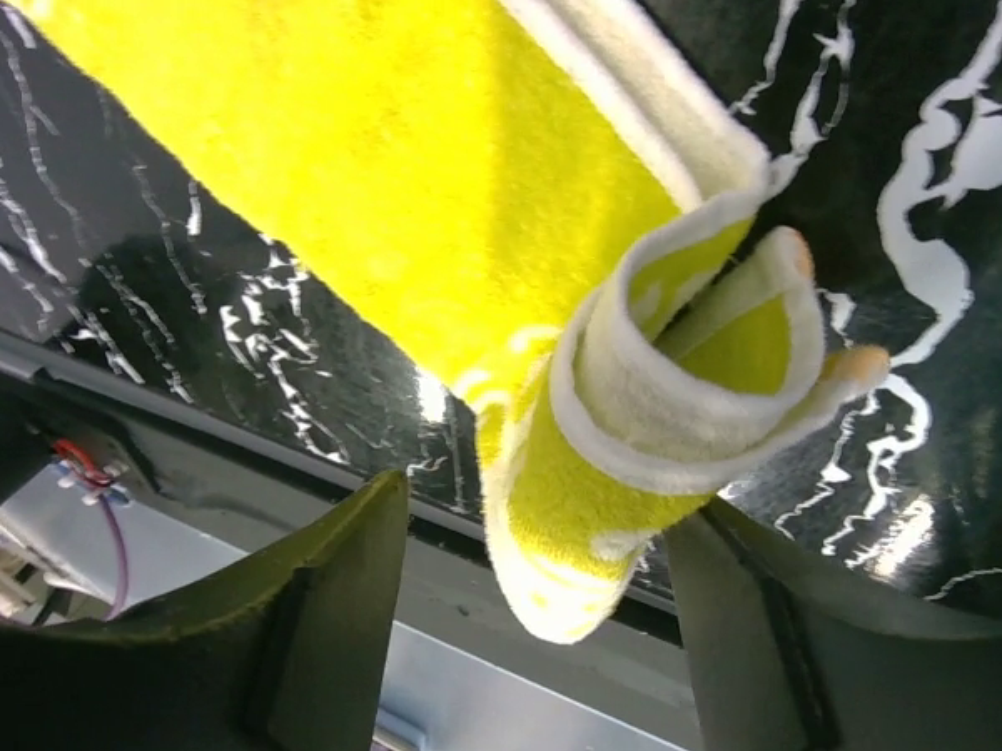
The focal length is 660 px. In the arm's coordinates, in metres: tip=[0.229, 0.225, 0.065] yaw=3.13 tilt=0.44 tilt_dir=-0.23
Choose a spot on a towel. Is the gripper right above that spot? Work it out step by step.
Towel: pixel (506, 172)
Where the gripper would land: (619, 338)
Error right in the picture ≈ -0.030 m
Error up in the picture ≈ 0.048 m
Picture right, in the arm's axes = (cos(yaw), sin(yaw)) = (cos(3.13), sin(3.13)) = (-1.000, 0.012)
Picture up, in the arm's axes = (-sin(yaw), cos(yaw)) = (-0.012, -1.000)
Move = error right · picture right + error up · picture up = -0.030 · (-1.000, 0.012) + 0.048 · (-0.012, -1.000) = (0.029, -0.048) m
Target = tip + move = (0.229, 0.225) + (0.029, -0.048) = (0.258, 0.177) m
Length of the move = √(0.029² + (-0.048)²) = 0.056 m
Lined up (within 0.02 m)? 0.056 ≥ 0.02, so no
